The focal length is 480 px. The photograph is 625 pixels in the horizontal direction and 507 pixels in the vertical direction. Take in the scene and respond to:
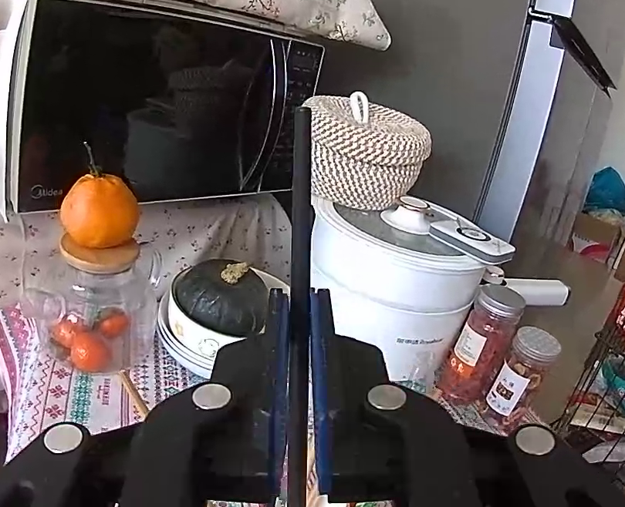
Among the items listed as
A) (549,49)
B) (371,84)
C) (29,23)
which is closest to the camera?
(29,23)

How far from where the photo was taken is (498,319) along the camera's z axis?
0.507 metres

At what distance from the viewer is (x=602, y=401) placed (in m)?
0.613

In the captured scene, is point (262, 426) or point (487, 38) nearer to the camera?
point (262, 426)

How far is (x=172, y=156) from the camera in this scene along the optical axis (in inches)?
23.27

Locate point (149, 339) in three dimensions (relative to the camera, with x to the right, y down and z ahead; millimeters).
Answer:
(-188, 104, 526)

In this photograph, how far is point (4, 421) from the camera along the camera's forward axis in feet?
1.927

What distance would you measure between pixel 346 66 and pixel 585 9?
0.470m

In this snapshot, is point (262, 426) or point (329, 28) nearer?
point (262, 426)

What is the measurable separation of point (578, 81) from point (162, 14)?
2.377ft

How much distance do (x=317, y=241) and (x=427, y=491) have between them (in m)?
0.498

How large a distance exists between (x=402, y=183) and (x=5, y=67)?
1.574 feet

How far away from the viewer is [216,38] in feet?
1.784

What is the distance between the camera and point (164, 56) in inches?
19.96

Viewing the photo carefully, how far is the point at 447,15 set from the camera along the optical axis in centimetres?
71.7

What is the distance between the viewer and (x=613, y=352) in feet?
1.845

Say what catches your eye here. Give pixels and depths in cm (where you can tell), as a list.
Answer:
- orange [99, 211]: 41.3 cm
- black chopstick [299, 223]

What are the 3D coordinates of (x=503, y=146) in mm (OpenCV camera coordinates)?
(307, -165, 703)
